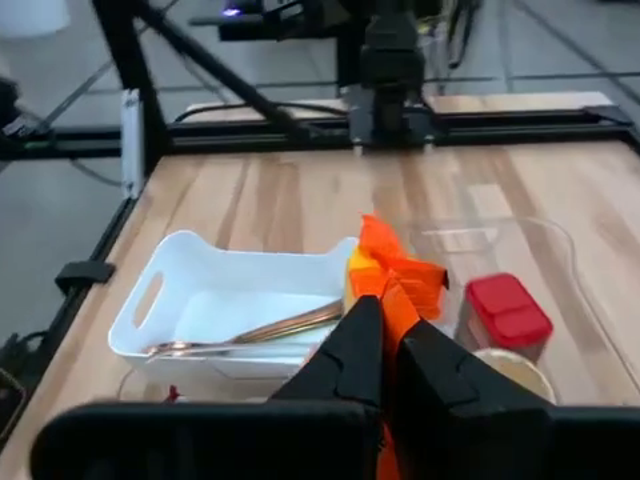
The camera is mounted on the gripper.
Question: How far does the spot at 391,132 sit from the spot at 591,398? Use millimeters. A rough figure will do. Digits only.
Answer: 440

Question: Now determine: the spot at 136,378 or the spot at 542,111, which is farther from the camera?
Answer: spot at 542,111

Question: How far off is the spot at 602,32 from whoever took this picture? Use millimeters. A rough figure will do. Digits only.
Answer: 3606

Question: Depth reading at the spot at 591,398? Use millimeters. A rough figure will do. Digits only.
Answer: 356

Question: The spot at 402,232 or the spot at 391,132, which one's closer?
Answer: spot at 402,232

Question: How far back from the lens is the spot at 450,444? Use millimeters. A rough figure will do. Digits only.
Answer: 57

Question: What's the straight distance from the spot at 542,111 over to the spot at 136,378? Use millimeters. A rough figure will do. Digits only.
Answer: 708

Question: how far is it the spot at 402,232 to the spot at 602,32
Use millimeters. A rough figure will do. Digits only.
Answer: 4254

